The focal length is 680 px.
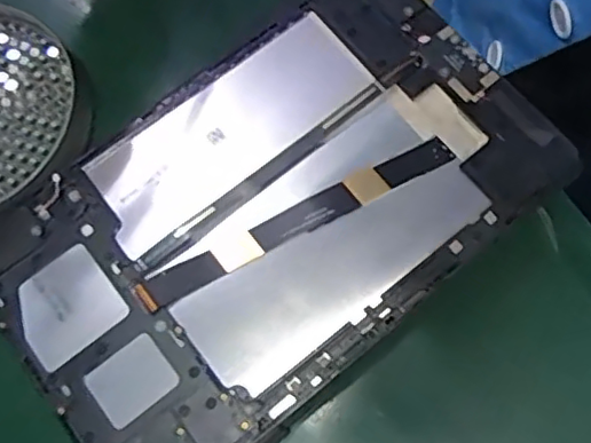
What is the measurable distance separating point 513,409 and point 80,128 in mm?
246

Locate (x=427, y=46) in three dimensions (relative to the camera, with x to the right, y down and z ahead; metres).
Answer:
(0.063, -0.082, 0.320)

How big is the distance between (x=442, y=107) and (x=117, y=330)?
0.174 meters

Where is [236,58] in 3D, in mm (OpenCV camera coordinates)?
(-27, -77, 338)

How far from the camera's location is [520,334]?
0.998ft

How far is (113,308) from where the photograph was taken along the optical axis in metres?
0.306

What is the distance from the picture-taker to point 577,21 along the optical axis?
1.044 ft

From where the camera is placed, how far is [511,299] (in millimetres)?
308

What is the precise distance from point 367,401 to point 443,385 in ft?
0.118

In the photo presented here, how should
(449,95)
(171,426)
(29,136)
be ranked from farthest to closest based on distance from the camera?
(29,136)
(449,95)
(171,426)

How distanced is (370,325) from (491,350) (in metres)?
0.064

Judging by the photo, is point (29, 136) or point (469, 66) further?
point (29, 136)

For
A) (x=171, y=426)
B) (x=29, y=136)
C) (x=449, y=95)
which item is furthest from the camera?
(x=29, y=136)

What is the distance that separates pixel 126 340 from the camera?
0.300 meters

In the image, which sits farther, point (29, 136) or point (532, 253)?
point (29, 136)

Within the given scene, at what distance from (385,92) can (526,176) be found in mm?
76

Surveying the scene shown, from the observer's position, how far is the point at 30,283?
31.4 centimetres

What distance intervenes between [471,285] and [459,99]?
0.087m

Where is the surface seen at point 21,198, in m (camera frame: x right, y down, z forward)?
(-0.121, -0.010, 0.331)

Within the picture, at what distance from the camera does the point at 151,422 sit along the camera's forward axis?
0.285m

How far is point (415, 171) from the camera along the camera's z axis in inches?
11.95

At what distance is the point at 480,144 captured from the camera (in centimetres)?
30.1
